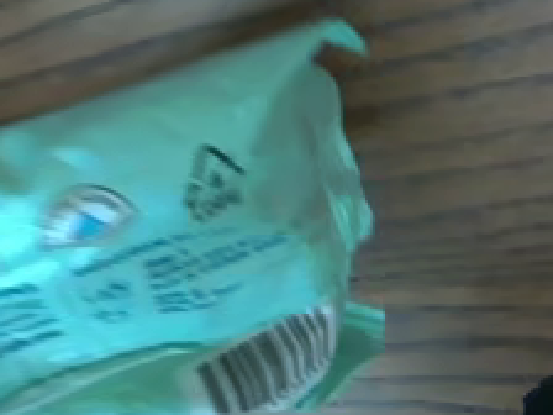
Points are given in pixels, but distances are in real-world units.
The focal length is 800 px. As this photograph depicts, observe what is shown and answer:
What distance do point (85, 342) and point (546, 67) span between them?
0.385 ft

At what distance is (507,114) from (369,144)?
1.19 inches

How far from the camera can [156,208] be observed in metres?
0.104

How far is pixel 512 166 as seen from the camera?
0.620 feet

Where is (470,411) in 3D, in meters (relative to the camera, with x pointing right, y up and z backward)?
(0.045, -0.048, -0.208)

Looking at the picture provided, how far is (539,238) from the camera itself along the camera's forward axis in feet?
0.636

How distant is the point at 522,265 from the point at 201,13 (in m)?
0.093

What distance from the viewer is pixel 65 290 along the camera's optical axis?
110mm

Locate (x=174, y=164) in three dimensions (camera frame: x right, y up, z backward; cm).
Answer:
(-1.3, 0.6, -10.2)

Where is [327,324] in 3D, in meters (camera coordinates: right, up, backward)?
(0.008, -0.019, -0.142)

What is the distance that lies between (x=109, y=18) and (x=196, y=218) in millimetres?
93

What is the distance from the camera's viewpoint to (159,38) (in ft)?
0.608

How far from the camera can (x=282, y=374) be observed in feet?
0.454

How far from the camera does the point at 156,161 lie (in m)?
0.102

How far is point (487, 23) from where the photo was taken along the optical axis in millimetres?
180

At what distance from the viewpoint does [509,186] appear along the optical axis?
19.1cm

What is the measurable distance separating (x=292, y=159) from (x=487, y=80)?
0.277ft
